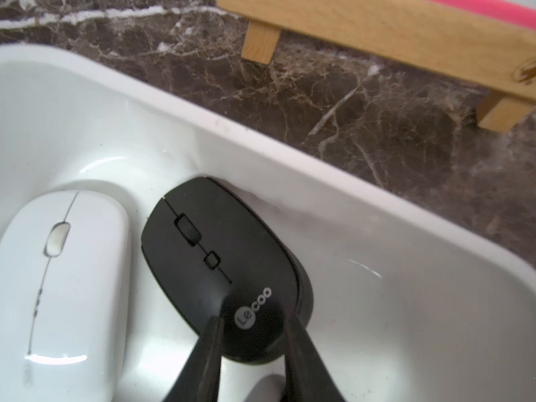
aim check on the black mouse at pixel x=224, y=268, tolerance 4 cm Yes.
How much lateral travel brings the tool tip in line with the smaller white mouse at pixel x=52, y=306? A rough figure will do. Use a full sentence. Compared with the fingertips, the smaller white mouse at pixel x=52, y=306 sits off to the side by 9 cm left.
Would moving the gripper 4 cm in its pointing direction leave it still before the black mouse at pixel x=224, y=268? No.
